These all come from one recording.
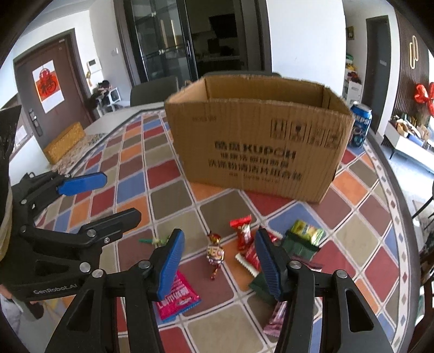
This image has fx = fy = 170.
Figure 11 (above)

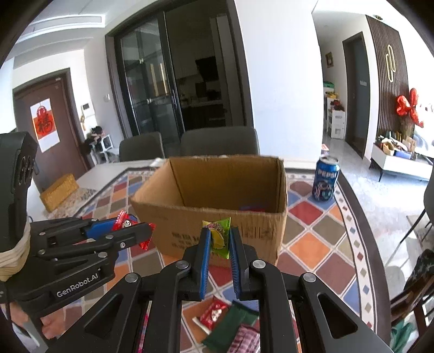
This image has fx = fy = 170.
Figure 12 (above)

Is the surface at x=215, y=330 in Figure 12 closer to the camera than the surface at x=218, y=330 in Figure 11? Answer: no
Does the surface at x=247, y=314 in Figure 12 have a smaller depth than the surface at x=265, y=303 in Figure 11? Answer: no
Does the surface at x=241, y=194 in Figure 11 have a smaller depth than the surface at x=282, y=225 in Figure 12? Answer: no
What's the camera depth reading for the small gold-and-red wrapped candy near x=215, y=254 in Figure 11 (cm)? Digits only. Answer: 18.5
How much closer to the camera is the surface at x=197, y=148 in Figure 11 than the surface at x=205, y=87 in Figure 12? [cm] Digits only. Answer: 288.2
